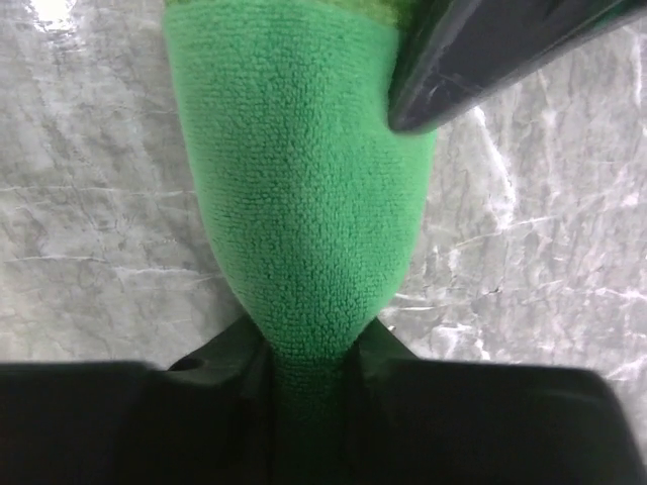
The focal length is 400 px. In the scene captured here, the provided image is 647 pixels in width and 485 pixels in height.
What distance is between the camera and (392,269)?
0.106 metres

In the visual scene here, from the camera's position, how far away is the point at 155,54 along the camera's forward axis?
112 millimetres

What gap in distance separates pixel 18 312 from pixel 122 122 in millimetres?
74

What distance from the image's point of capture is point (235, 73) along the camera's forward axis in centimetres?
8.6

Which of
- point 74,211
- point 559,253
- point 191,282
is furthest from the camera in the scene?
point 559,253

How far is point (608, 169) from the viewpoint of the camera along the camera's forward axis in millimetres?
183

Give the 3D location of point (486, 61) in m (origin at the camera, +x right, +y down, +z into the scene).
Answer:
(0.033, -0.038, 0.084)

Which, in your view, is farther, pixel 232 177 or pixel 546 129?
pixel 546 129

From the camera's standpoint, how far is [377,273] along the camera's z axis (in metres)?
0.102

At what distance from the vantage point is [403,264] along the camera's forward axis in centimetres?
11.0

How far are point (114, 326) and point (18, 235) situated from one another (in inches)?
1.70

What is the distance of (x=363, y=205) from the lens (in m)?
0.097

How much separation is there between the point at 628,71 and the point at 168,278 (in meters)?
0.201

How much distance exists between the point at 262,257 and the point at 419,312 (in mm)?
110

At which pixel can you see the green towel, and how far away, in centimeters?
(304, 202), 9.2 centimeters

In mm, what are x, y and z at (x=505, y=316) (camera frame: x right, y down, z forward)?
(90, 39, 205)

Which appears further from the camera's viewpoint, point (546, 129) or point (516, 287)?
point (516, 287)

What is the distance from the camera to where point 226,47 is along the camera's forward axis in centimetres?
8.5
